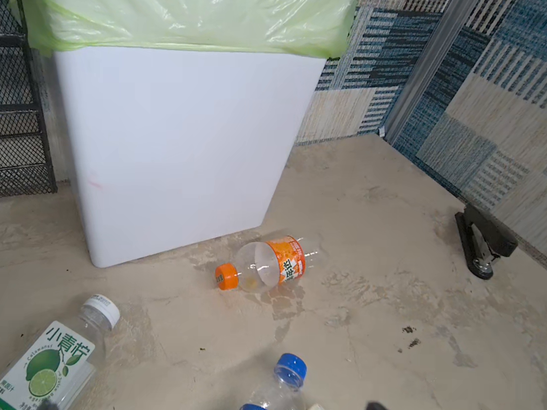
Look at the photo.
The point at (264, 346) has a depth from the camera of 0.396 m.
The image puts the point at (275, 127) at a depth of 0.405 m.
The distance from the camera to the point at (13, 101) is 0.387 m.
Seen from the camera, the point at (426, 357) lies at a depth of 0.461 m.
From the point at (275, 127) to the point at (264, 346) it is 0.245 m.
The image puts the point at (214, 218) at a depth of 0.452 m.
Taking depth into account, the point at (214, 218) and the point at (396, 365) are 0.289 m apart.
